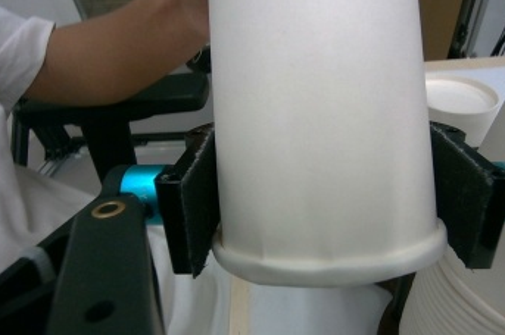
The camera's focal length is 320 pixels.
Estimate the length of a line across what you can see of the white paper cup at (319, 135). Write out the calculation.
True size ≈ 5.7 cm
Edges: (215, 137), (428, 133)
Apparent size = √((428 − 215)² + (137 − 133)²) = 213 px
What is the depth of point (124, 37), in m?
0.32
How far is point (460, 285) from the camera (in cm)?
13.1
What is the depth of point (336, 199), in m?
0.08
